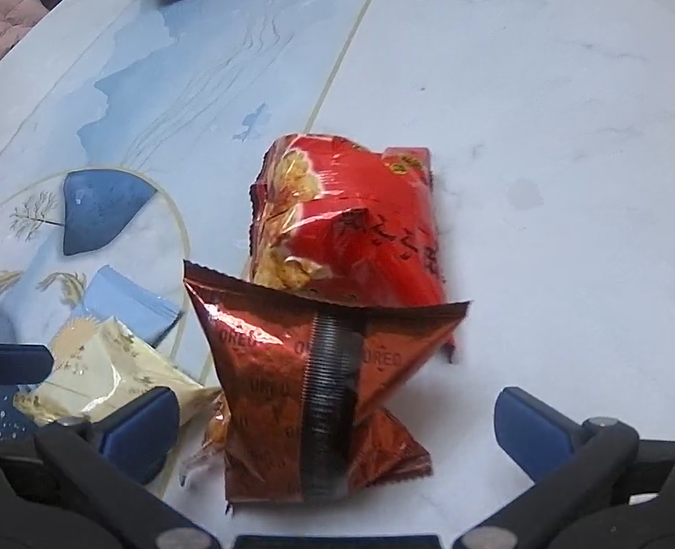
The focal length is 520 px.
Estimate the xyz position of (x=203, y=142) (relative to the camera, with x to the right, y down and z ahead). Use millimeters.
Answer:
(-88, -86, 325)

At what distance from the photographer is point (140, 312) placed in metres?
0.252

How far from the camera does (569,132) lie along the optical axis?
0.886ft

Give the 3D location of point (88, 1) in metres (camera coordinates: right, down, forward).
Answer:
(-0.322, -0.351, 0.547)

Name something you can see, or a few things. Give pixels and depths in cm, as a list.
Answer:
- red bag (350, 223): 18.8 cm
- Oreo packet (322, 376): 14.6 cm
- yellow packet (106, 369): 19.1 cm

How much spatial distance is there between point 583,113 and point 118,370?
0.284m

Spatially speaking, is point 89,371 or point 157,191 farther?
point 157,191

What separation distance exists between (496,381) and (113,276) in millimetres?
204

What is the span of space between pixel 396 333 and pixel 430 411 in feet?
0.234

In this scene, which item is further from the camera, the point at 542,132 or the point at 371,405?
the point at 542,132

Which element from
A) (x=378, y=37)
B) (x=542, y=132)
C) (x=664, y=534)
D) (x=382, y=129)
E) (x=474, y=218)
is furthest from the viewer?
(x=378, y=37)

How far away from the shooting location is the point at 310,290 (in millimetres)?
202

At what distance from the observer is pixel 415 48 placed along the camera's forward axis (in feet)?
1.111

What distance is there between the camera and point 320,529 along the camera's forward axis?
0.608 ft

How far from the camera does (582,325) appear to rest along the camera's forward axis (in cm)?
20.9

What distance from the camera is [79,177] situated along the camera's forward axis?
0.336 meters

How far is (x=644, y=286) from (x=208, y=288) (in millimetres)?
190

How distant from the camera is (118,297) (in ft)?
0.846
